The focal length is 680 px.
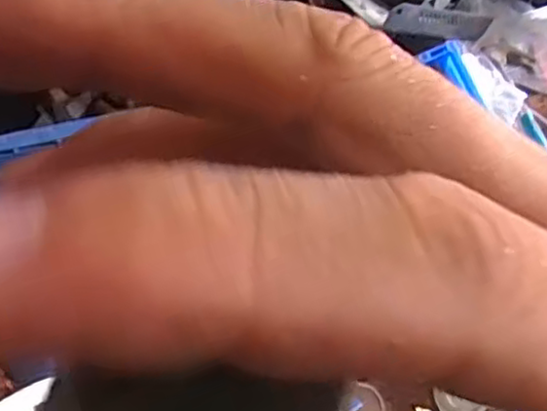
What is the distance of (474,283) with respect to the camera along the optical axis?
57 millimetres

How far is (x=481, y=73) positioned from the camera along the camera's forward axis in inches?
34.45

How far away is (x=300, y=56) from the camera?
3.22 inches

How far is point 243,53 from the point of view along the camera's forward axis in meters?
0.081

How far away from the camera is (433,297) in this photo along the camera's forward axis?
0.055 m

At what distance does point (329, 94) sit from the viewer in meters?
0.083

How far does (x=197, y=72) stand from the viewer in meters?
0.082

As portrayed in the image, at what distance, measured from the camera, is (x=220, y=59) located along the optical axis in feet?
0.268

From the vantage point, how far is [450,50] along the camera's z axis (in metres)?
0.856
